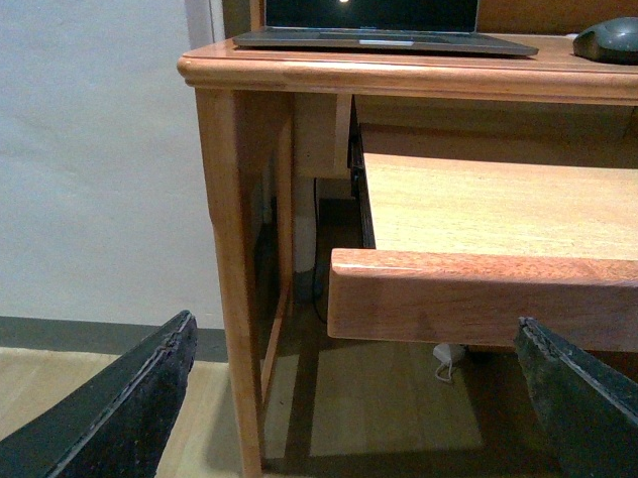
(1) Need the closer of point (55, 106) and point (384, 214) to the camera.
Solution: point (384, 214)
(2) Need the closer of point (529, 307) and point (286, 305) to the camera.
Solution: point (529, 307)
(3) Need the closer of point (611, 374) and point (407, 314) to the camera.
Solution: point (611, 374)
(4) how far point (236, 304) from point (611, 374)
Solution: approx. 450mm
(5) What is the distance between point (286, 305) and point (407, 314), measured point to point?
Solution: approx. 851mm
(6) Where along the depth axis is point (236, 304), counting from the camera?
Solution: approx. 495mm
(7) So how far is point (55, 106) from point (384, 214)?
Solution: approx. 635mm
